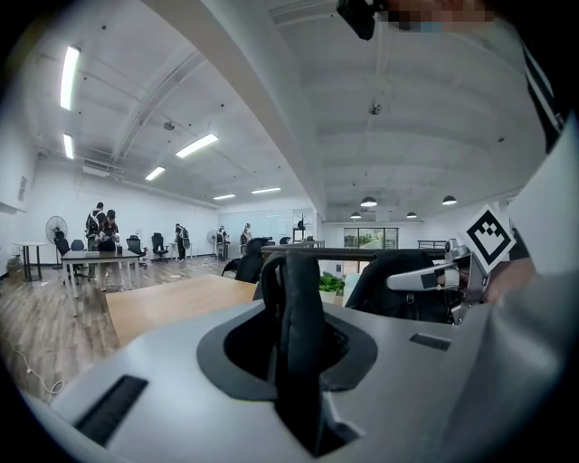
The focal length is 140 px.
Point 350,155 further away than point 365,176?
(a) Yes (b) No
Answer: (b) No
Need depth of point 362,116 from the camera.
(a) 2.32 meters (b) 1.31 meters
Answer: (a) 2.32 meters
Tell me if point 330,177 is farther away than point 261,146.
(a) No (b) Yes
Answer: (b) Yes
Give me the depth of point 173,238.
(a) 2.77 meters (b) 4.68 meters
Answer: (b) 4.68 meters
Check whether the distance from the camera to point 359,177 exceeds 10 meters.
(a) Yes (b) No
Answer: (b) No
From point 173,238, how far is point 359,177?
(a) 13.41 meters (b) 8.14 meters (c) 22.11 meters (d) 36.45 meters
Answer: (b) 8.14 meters
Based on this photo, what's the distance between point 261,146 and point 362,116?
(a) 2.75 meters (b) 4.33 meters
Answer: (a) 2.75 meters
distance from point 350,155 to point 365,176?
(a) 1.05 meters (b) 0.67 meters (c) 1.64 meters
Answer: (c) 1.64 meters
